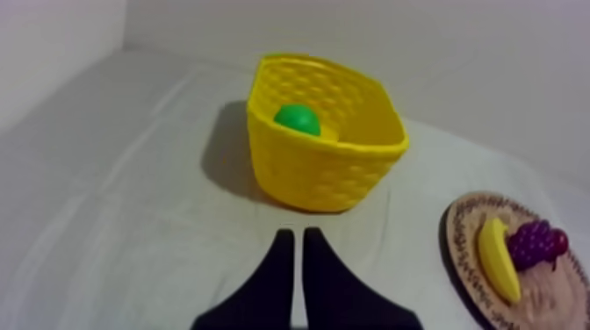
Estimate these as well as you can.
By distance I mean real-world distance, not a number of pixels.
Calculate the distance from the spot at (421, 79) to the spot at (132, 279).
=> Best guess: 63 centimetres.
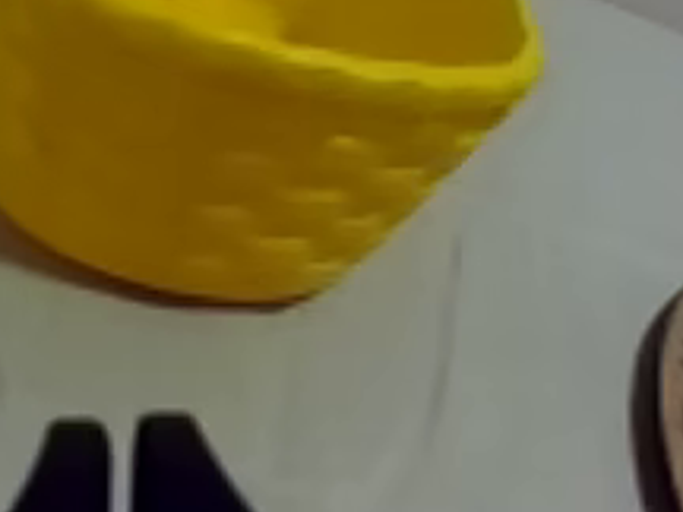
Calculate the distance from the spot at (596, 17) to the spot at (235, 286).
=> Best guess: 40 centimetres.
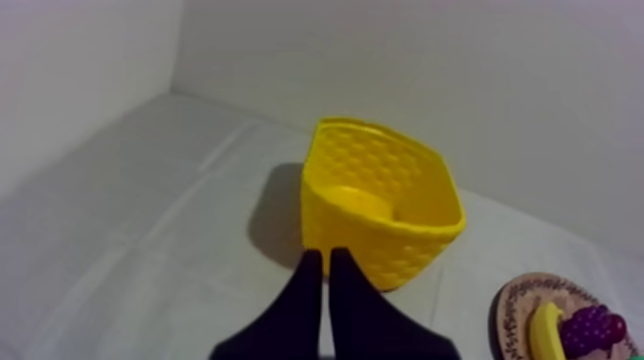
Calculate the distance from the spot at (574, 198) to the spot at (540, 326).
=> Best guess: 41 centimetres.
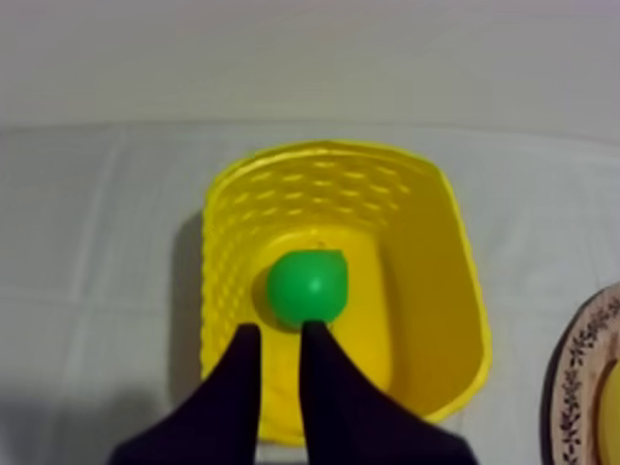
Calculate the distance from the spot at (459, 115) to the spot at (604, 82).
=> Best guess: 20 centimetres.
